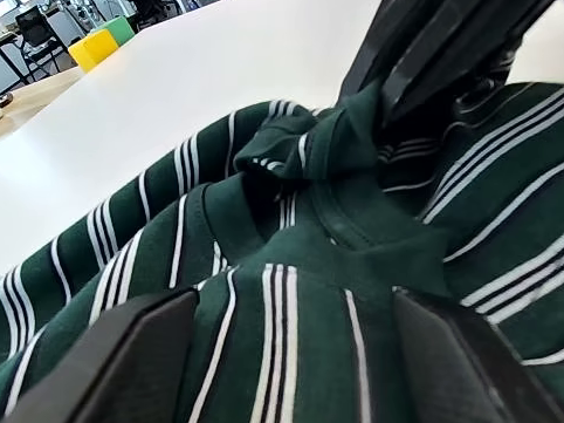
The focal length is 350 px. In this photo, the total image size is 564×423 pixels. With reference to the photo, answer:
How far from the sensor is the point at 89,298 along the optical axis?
0.123 metres

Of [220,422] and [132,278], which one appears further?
[132,278]

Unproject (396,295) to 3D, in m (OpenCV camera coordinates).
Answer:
(0.030, 0.022, 0.092)

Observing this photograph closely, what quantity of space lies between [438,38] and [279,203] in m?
0.072

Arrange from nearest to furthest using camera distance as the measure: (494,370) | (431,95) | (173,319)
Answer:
(494,370), (173,319), (431,95)

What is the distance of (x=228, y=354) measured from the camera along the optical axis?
0.299 ft

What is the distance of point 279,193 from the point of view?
0.141 metres

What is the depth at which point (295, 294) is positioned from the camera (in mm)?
101

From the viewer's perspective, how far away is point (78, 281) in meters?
0.153

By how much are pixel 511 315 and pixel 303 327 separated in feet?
0.182

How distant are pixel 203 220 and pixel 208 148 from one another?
0.123 feet

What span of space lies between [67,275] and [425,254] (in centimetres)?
14.6

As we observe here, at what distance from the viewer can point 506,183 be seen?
112 millimetres

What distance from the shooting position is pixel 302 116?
0.152 meters

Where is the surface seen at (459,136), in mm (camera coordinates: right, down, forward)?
(64, -27, 133)

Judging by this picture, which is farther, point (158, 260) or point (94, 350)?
point (158, 260)

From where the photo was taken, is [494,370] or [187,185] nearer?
[494,370]

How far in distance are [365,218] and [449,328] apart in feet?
0.197

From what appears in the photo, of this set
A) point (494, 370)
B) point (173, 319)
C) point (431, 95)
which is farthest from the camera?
point (431, 95)

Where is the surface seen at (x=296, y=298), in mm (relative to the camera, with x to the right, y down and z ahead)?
(4, 25, 100)

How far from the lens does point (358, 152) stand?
121 millimetres

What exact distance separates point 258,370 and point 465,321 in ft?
0.165

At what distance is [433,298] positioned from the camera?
77mm
